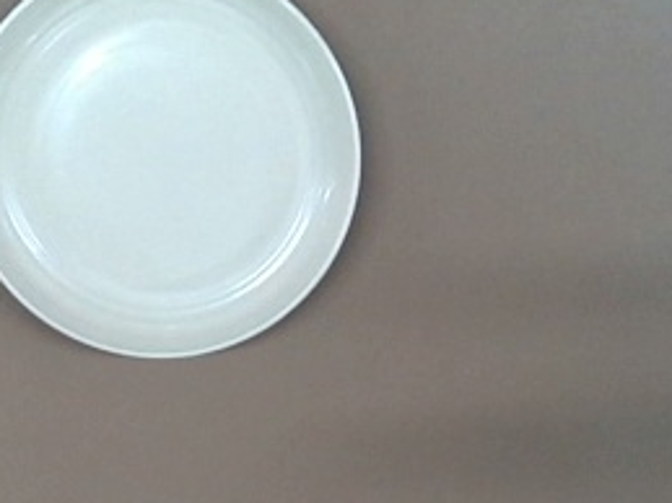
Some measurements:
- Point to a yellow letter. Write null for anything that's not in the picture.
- null
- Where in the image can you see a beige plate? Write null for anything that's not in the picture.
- (159, 154)
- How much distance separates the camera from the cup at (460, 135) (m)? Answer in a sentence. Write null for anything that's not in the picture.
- null
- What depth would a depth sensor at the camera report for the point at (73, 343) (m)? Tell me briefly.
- 0.527 m from the camera.
